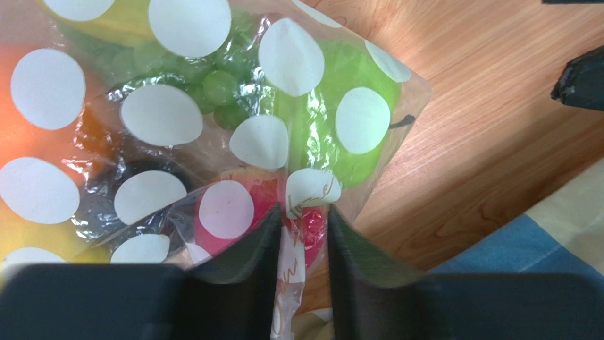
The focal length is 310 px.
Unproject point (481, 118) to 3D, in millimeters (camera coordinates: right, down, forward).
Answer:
(129, -40, 223)

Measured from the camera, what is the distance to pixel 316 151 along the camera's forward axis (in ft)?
0.445

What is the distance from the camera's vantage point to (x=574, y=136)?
0.232 meters

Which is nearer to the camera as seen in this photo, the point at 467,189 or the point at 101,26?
the point at 101,26

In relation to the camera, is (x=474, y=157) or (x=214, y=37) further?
(x=474, y=157)

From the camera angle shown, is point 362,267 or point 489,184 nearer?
point 362,267

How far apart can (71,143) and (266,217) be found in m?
0.085

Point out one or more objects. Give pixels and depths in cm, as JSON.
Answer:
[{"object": "bright green fruit", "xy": [324, 83], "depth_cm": 13.1}]

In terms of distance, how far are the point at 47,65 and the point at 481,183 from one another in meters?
0.268

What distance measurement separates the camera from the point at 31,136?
122 millimetres

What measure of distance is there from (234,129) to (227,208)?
0.037 meters

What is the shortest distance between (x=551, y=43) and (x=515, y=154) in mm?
81

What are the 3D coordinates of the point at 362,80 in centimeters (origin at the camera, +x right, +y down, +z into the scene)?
(2.5, -4.1, 13.5)

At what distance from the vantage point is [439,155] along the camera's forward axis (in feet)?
0.745

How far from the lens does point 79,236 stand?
0.435 feet

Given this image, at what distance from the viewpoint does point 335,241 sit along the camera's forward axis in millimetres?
106

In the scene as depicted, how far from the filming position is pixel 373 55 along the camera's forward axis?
0.140 m

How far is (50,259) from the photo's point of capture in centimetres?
13.3
